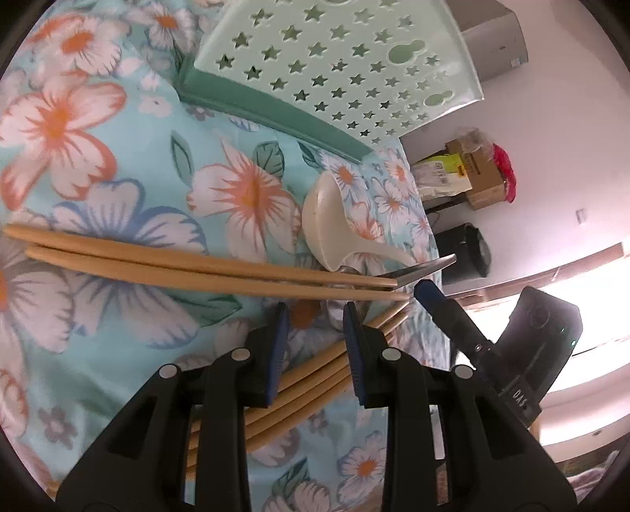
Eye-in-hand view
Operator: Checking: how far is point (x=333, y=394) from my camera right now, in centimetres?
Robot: 11.6 centimetres
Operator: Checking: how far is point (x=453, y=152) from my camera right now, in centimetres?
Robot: 136.8 centimetres
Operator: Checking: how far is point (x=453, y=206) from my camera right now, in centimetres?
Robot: 166.3 centimetres
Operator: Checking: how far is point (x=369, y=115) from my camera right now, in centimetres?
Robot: 16.3 centimetres
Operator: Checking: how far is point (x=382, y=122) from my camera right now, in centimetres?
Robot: 17.4 centimetres
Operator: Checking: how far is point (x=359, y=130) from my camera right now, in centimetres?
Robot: 18.2 centimetres
